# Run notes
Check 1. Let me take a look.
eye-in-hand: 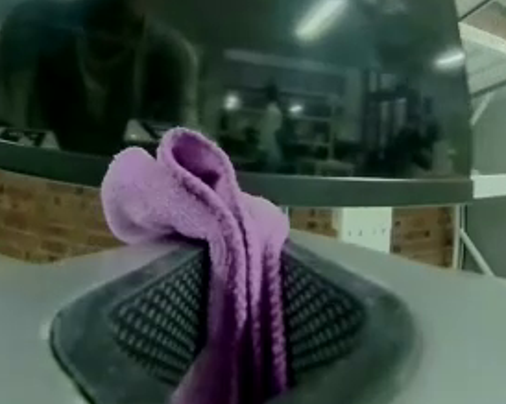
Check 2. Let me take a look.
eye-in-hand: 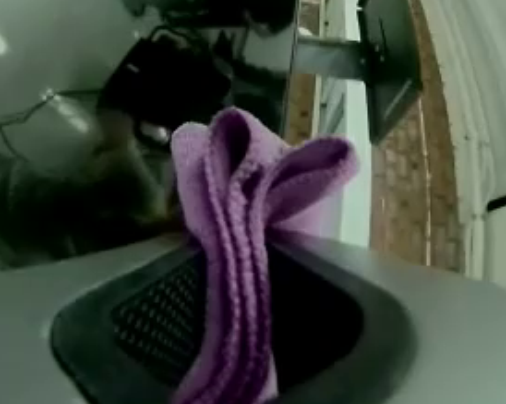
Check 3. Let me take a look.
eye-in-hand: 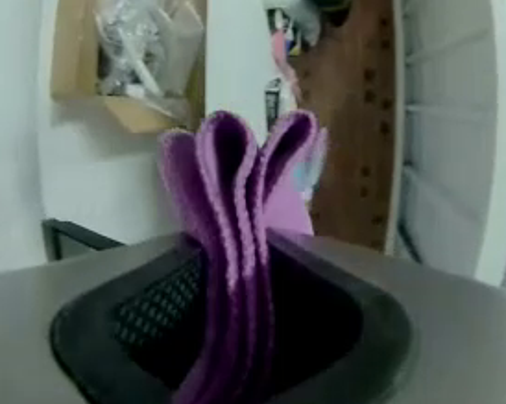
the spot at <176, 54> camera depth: 52.2 centimetres
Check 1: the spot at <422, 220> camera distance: 132.7 centimetres
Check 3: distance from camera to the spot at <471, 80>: 40.9 centimetres
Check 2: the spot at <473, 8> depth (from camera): 126.9 centimetres
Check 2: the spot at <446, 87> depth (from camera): 124.8 centimetres
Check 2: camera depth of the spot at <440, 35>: 126.5 centimetres
